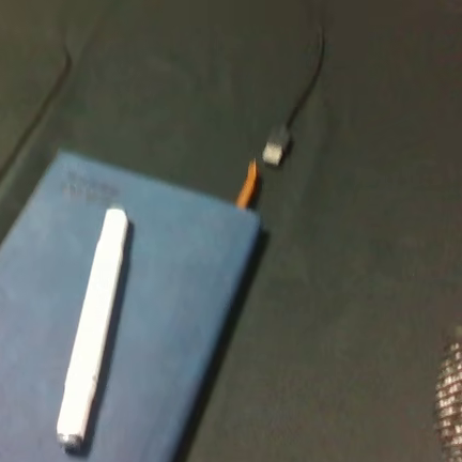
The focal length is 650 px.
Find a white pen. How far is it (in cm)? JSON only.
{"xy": [102, 288], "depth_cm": 40.3}
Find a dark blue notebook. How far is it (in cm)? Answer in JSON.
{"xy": [4, 350], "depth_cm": 39.7}
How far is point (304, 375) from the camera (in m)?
0.396
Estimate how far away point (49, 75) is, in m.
0.552
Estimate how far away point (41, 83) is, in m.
0.547
